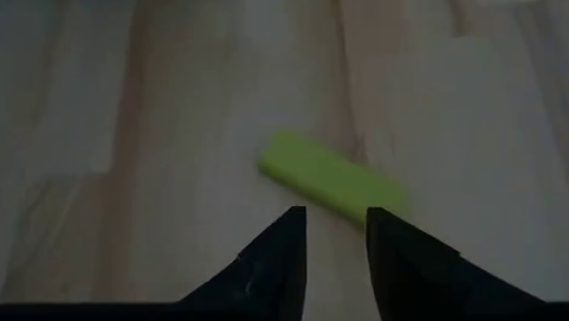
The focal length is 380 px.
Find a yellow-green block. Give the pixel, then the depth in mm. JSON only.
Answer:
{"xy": [328, 178], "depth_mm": 193}

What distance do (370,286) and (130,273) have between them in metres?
0.12

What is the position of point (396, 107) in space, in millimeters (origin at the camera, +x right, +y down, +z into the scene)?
(66, -31, 221)

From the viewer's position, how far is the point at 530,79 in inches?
8.75

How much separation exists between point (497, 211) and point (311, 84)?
12.4 centimetres

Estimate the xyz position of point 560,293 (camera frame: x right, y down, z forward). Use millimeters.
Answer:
(133, 64, 178)

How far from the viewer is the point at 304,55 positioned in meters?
0.24

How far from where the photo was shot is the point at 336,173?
0.633 feet

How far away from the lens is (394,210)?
0.604ft

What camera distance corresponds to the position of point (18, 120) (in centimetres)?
23.2

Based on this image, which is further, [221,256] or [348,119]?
[348,119]

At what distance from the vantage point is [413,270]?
0.229ft

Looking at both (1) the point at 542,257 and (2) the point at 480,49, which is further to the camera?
(2) the point at 480,49

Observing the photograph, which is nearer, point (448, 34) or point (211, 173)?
point (211, 173)

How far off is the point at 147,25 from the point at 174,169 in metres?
0.11

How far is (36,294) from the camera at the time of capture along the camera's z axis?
19.3cm

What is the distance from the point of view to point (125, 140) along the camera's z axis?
22.3cm
